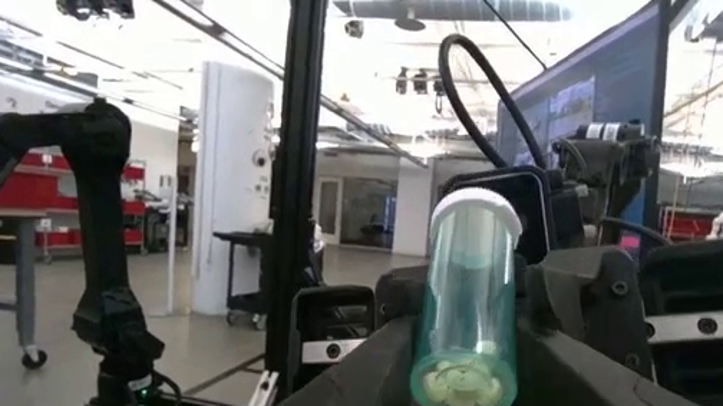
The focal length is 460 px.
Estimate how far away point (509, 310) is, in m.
0.102
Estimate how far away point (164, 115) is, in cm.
504.3
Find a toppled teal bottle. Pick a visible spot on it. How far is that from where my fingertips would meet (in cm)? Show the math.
Where the fingertips would meet: pixel (470, 336), depth ≈ 10.9 cm
Toppled teal bottle: pixel (465, 365), depth ≈ 8.9 cm
Ahead = object depth - fingertip depth = 8.9 - 10.9 = -2.0 cm
Right of the fingertips ≈ -0.3 cm
Down from the fingertips ≈ 0.2 cm
Distance = √(ahead² + right² + down²) = √((-2.0)² + (-0.3)² + 0.2²) = 2.0 cm
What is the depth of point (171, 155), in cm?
521.2
